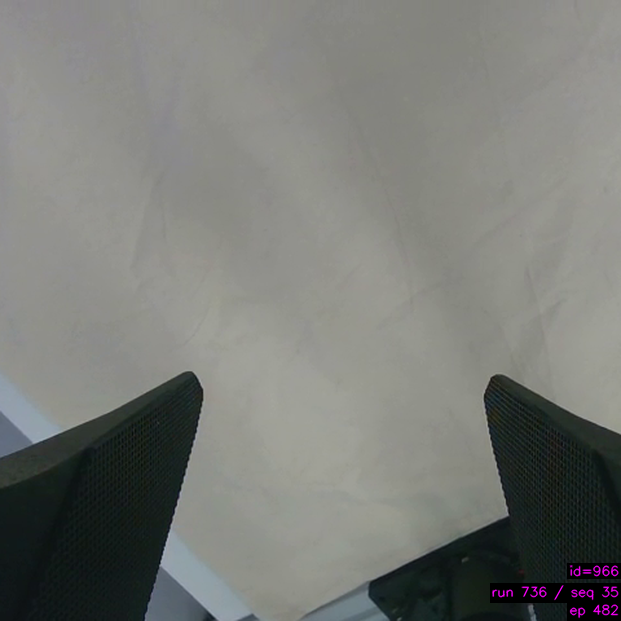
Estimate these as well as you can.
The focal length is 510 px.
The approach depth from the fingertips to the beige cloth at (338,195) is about 19.3 cm.
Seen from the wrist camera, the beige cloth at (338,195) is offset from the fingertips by 0.5 cm left.
